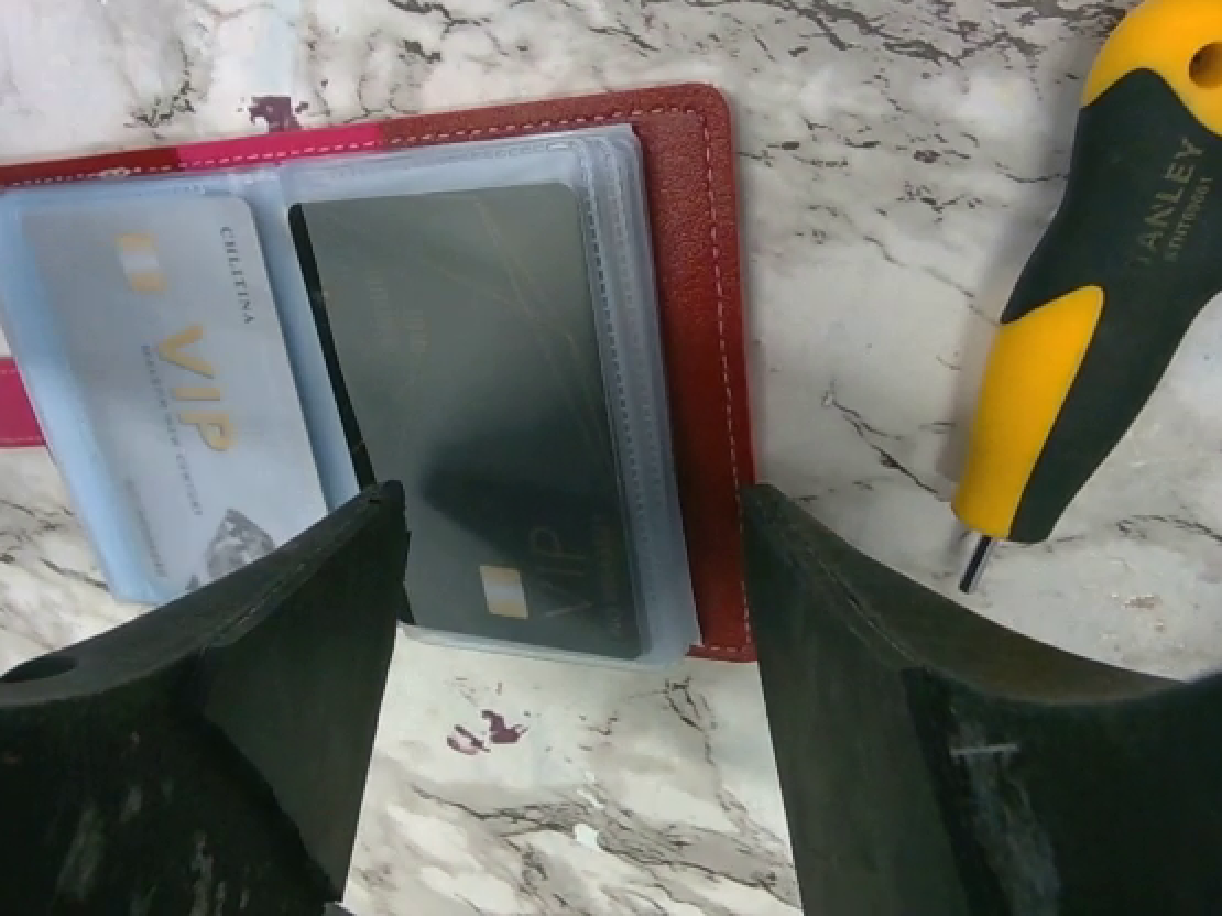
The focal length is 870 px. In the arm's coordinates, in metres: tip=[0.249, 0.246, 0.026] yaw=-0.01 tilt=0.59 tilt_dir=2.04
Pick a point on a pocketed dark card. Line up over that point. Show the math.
Pocketed dark card: at (454, 304)
Where the gripper would land: (571, 506)
Error right in the picture: about -0.017 m
Error up in the picture: about 0.036 m
Picture right, in the arm's axes = (cos(yaw), sin(yaw)) = (cos(-0.01), sin(-0.01)) = (1.000, -0.010)
Picture up, in the arm's axes = (-sin(yaw), cos(yaw)) = (0.010, 1.000)
Move = error right * picture right + error up * picture up = -0.017 * (1.000, -0.010) + 0.036 * (0.010, 1.000) = (-0.017, 0.036) m
New position = tip + move = (0.249, 0.246) + (-0.017, 0.036) = (0.232, 0.282) m
Distance to move = sqrt((-0.017)^2 + 0.036^2) = 0.040 m
Already lined up (within 0.02 m)? 0.040 >= 0.02, so no
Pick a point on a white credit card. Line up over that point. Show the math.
White credit card: at (155, 287)
Where the gripper would land: (571, 506)
Error right in the picture: about -0.082 m
Error up in the picture: about 0.035 m
Picture right, in the arm's axes = (cos(yaw), sin(yaw)) = (cos(-0.01), sin(-0.01)) = (1.000, -0.010)
Picture up, in the arm's axes = (-sin(yaw), cos(yaw)) = (0.010, 1.000)
Move = error right * picture right + error up * picture up = -0.082 * (1.000, -0.010) + 0.035 * (0.010, 1.000) = (-0.082, 0.036) m
New position = tip + move = (0.249, 0.246) + (-0.082, 0.036) = (0.167, 0.282) m
Distance to move = sqrt((-0.082)^2 + 0.036^2) = 0.090 m
Already lined up (within 0.02 m)? 0.090 >= 0.02, so no
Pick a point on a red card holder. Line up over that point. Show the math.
Red card holder: at (679, 124)
Where the gripper would land: (571, 506)
Error right in the picture: about 0.016 m
Error up in the picture: about 0.063 m
Picture right, in the arm's axes = (cos(yaw), sin(yaw)) = (cos(-0.01), sin(-0.01)) = (1.000, -0.010)
Picture up, in the arm's axes = (-sin(yaw), cos(yaw)) = (0.010, 1.000)
Move = error right * picture right + error up * picture up = 0.016 * (1.000, -0.010) + 0.063 * (0.010, 1.000) = (0.017, 0.063) m
New position = tip + move = (0.249, 0.246) + (0.017, 0.063) = (0.266, 0.309) m
Distance to move = sqrt(0.017^2 + 0.063^2) = 0.065 m
Already lined up (within 0.02 m)? 0.065 >= 0.02, so no
